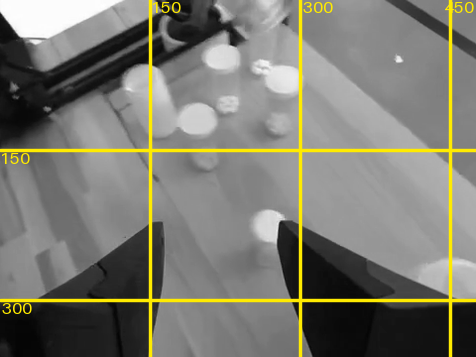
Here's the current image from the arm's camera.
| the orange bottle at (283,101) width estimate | 2.2 cm |
